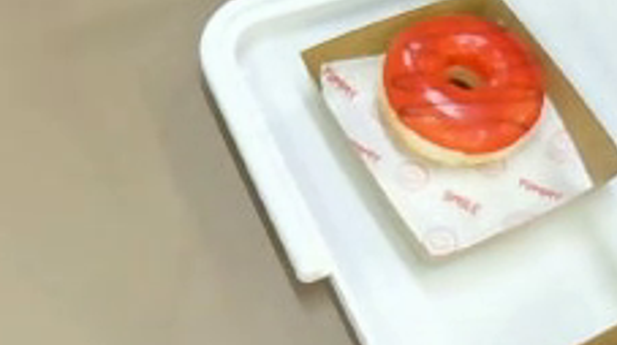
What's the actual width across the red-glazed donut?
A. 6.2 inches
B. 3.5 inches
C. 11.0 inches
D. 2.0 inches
B
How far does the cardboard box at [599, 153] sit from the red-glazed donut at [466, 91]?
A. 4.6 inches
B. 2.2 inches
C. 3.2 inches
C
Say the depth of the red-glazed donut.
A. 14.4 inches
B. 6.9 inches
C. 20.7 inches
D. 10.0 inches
C
